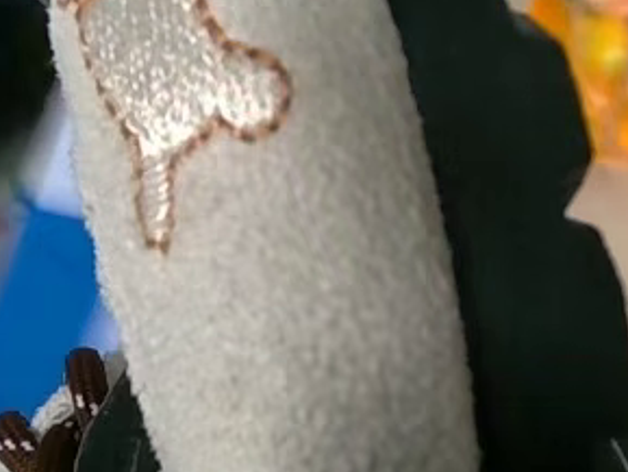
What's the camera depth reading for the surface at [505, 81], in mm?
From the look of it, the surface at [505, 81] is 77 mm from the camera.
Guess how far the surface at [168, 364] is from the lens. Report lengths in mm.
The distance between the lens and the surface at [168, 364] is 67 mm.
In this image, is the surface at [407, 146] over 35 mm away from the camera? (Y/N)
Y
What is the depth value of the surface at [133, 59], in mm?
The depth at the surface at [133, 59] is 67 mm.
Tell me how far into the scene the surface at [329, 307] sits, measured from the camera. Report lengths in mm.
The surface at [329, 307] is at a depth of 63 mm.
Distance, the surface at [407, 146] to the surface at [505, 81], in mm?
Going straight from the surface at [407, 146] to the surface at [505, 81] covers 16 mm.
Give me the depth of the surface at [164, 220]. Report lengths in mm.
The surface at [164, 220] lies at roughly 66 mm from the camera.
